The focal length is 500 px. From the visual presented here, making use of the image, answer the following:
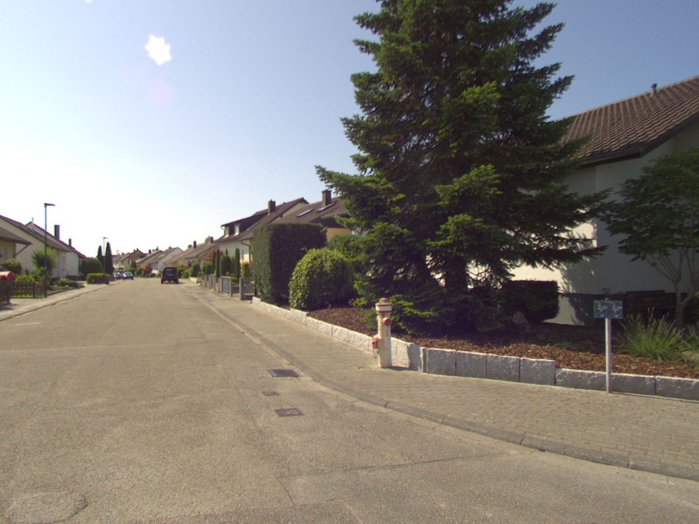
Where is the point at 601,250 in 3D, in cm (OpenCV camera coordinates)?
(476, -20, 1017)

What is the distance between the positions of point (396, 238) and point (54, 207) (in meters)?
24.2

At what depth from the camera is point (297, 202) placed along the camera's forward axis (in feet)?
182

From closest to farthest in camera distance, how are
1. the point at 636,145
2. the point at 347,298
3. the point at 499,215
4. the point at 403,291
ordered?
the point at 499,215 < the point at 403,291 < the point at 636,145 < the point at 347,298

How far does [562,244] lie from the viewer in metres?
10.9

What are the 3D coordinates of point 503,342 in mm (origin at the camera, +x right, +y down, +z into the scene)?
(2476, 1273, 8464)

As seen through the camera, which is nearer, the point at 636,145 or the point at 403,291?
the point at 403,291

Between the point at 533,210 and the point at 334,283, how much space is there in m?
6.40

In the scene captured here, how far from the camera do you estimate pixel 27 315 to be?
17288mm

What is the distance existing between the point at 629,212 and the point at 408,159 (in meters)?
4.50

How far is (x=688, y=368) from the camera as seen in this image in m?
6.76

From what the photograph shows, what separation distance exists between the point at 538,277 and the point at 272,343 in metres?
7.26

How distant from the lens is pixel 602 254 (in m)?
10.2

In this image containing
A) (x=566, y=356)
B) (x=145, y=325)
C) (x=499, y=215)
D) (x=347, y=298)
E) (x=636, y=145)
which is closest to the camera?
(x=566, y=356)

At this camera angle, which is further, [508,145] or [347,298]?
[347,298]

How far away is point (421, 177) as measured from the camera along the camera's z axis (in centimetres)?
1033

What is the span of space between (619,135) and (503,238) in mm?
6145

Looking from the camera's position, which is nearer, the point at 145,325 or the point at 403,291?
the point at 403,291

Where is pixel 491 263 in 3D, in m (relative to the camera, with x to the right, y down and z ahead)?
(2.49, 0.02, 9.26)

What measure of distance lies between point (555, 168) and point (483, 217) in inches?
68.0

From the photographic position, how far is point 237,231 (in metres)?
58.7

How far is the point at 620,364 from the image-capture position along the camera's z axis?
702 centimetres

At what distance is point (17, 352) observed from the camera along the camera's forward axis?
8.79 metres
